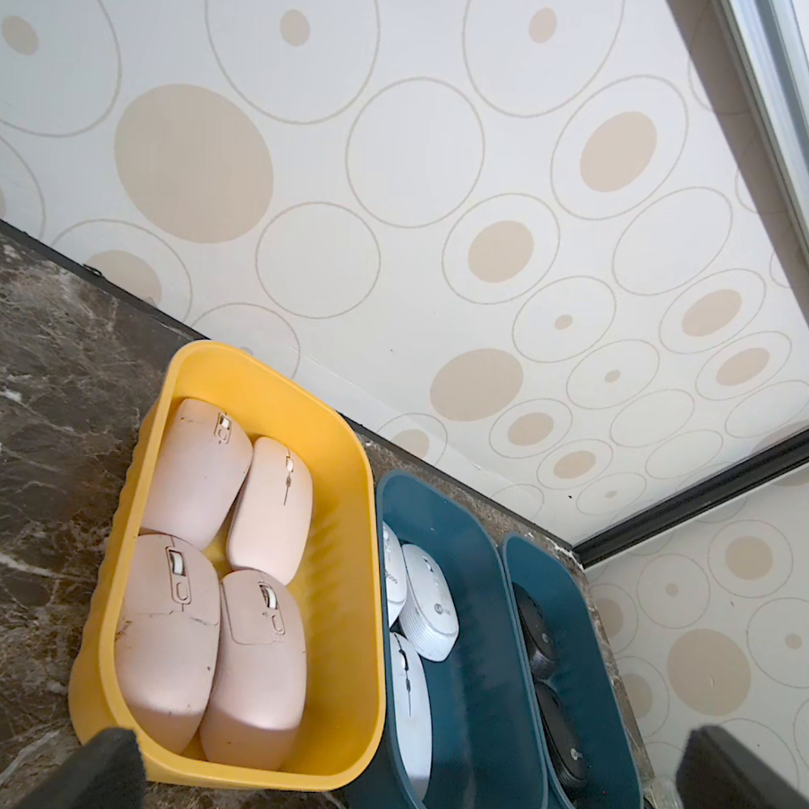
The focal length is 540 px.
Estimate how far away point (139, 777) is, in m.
0.09
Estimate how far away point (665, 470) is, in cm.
78.5
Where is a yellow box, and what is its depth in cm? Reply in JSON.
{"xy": [335, 586], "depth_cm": 38.1}
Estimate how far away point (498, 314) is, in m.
0.53
